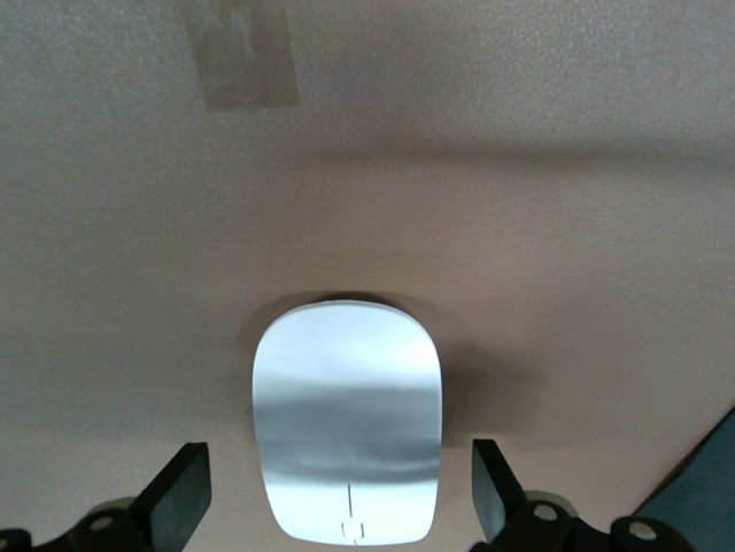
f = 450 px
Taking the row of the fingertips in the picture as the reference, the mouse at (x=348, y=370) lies above it.
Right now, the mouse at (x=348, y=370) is 5 centimetres from the gripper tips.
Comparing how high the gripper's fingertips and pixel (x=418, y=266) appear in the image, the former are lower.
